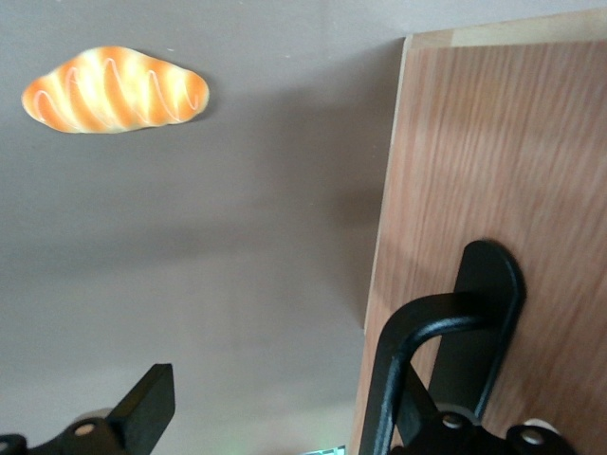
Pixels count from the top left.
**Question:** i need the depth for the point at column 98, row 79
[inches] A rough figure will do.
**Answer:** 11 inches

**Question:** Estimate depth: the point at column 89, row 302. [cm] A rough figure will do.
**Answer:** 38 centimeters

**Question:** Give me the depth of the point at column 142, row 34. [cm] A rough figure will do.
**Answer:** 29 centimeters

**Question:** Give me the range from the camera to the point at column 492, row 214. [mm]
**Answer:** 163 millimeters

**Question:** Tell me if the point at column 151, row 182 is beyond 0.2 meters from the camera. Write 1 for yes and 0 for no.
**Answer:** 1

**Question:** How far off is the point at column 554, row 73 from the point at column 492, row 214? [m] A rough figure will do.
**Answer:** 0.06 meters

